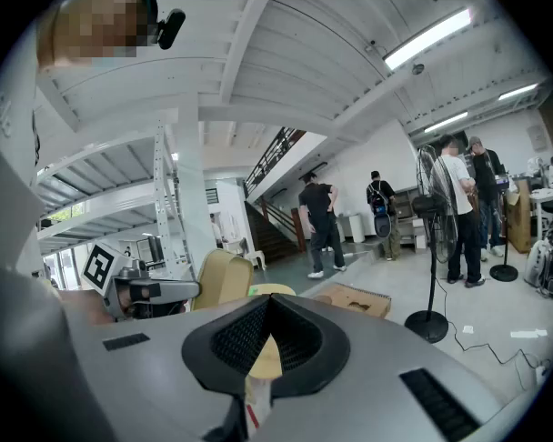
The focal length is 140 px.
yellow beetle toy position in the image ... can't see any yellow beetle toy
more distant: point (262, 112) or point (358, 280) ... point (358, 280)
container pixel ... (220, 278)
